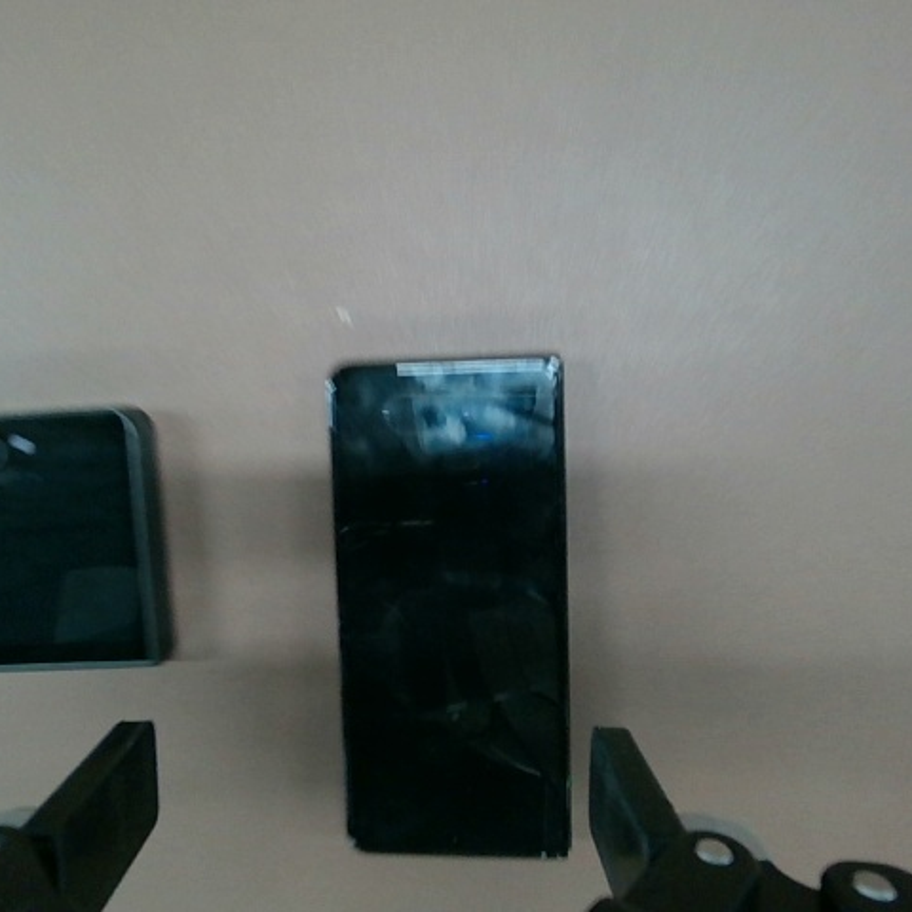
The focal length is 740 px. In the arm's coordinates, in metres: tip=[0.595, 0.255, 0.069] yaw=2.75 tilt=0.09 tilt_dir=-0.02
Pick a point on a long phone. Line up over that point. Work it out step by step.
Long phone: pixel (449, 608)
Spot straight below the gripper: (406, 642)
Error right in the picture ≈ 0.013 m
Error up in the picture ≈ 0.011 m
Picture right, in the arm's axes = (cos(yaw), sin(yaw)) = (cos(2.75), sin(2.75)) = (-0.924, 0.382)
Picture up, in the arm's axes = (-sin(yaw), cos(yaw)) = (-0.382, -0.924)
Move = error right × picture right + error up × picture up = 0.013 × (-0.924, 0.382) + 0.011 × (-0.382, -0.924) = (-0.016, -0.005) m
New position = tip + move = (0.595, 0.255) + (-0.016, -0.005) = (0.579, 0.250) m
Length of the move = √((-0.016)² + (-0.005)²) = 0.017 m
Lined up before moving (within 0.02 m)? 0.017 < 0.02, so yes
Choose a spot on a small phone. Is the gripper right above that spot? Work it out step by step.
Small phone: pixel (46, 542)
Spot straight below the gripper: (406, 642)
Error right in the picture ≈ -0.115 m
Error up in the picture ≈ 0.030 m
Picture right, in the arm's axes = (cos(yaw), sin(yaw)) = (cos(2.75), sin(2.75)) = (-0.924, 0.382)
Picture up, in the arm's axes = (-sin(yaw), cos(yaw)) = (-0.382, -0.924)
Move = error right × picture right + error up × picture up = -0.115 × (-0.924, 0.382) + 0.030 × (-0.382, -0.924) = (0.095, -0.072) m
New position = tip + move = (0.595, 0.255) + (0.095, -0.072) = (0.690, 0.183) m
Length of the move = √(0.095² + (-0.072)²) = 0.119 m
Lined up (within 0.02 m)? 0.119 ≥ 0.02, so no
